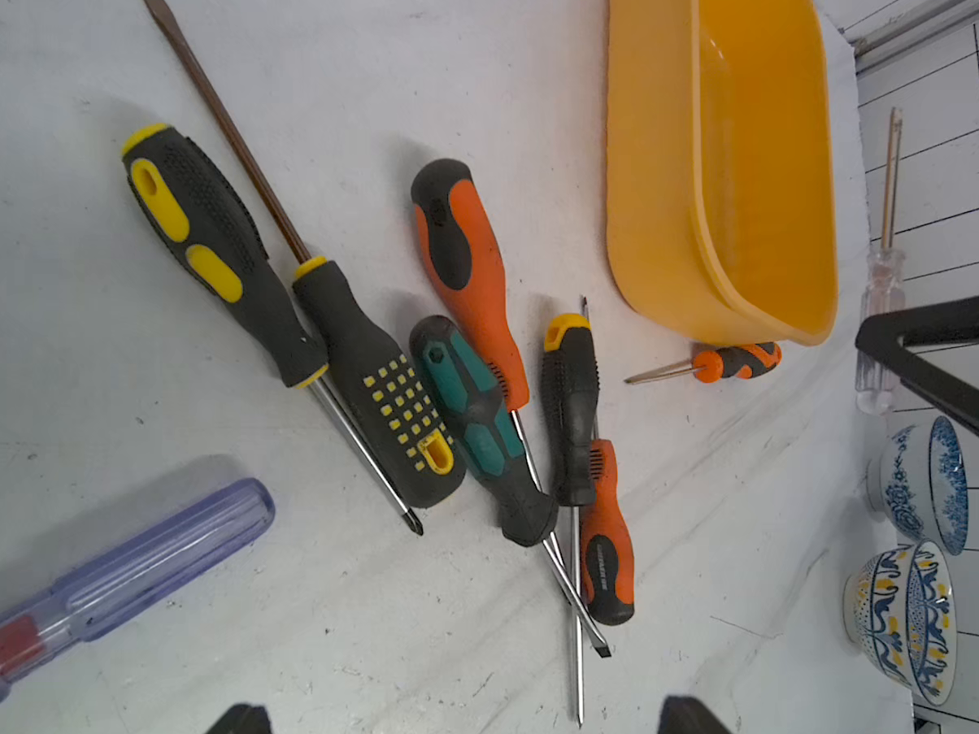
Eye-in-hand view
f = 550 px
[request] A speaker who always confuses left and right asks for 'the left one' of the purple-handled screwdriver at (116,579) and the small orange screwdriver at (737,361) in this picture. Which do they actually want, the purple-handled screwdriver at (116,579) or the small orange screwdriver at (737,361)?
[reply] the small orange screwdriver
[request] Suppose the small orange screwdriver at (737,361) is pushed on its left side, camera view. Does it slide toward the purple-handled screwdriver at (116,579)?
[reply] no
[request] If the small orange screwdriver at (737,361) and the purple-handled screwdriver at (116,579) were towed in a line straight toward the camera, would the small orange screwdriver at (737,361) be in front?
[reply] no
